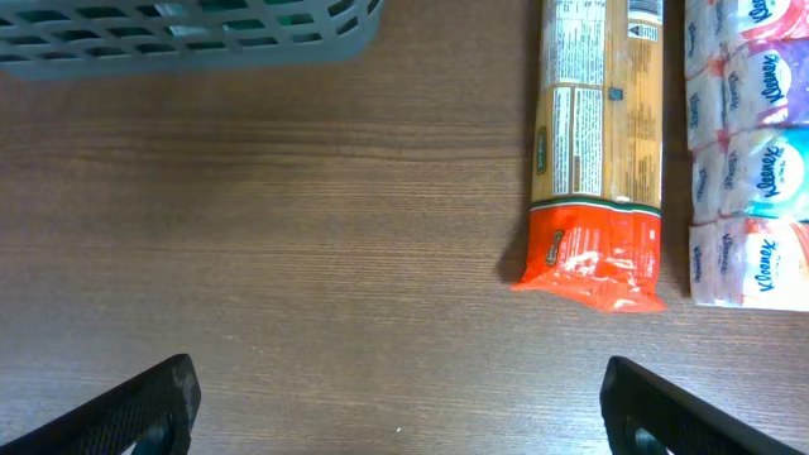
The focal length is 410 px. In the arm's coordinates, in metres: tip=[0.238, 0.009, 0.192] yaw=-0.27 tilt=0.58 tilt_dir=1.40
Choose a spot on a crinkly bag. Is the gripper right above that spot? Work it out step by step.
Crinkly bag: at (765, 68)
Going straight down, the gripper lands at: (421, 317)
Gap right in the picture ≈ 0.206 m
Gap up in the picture ≈ 0.150 m
Picture right, in the arm's axes = (cos(yaw), sin(yaw)) = (cos(-0.27), sin(-0.27)) = (0.964, -0.267)
Picture up, in the arm's axes = (-sin(yaw), cos(yaw)) = (0.267, 0.964)
Move = gap right * picture right + gap up * picture up = 0.206 * (0.964, -0.267) + 0.150 * (0.267, 0.964) = (0.239, 0.090) m
New position = tip + move = (0.238, 0.009) + (0.239, 0.090) = (0.477, 0.099) m
Distance to move = sqrt(0.239^2 + 0.090^2) = 0.255 m
Lined up (within 0.02 m)? 0.255 >= 0.02, so no
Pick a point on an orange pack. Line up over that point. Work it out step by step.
Orange pack: at (594, 247)
Going straight down, the gripper lands at: (421, 317)
Gap right in the picture ≈ 0.110 m
Gap up in the picture ≈ 0.047 m
Picture right, in the arm's axes = (cos(yaw), sin(yaw)) = (cos(-0.27), sin(-0.27)) = (0.964, -0.267)
Picture up, in the arm's axes = (-sin(yaw), cos(yaw)) = (0.267, 0.964)
Move = gap right * picture right + gap up * picture up = 0.110 * (0.964, -0.267) + 0.047 * (0.267, 0.964) = (0.119, 0.016) m
New position = tip + move = (0.238, 0.009) + (0.119, 0.016) = (0.357, 0.025) m
Distance to move = sqrt(0.119^2 + 0.016^2) = 0.120 m
Lined up before the move (within 0.02 m)? 0.120 >= 0.02, so no
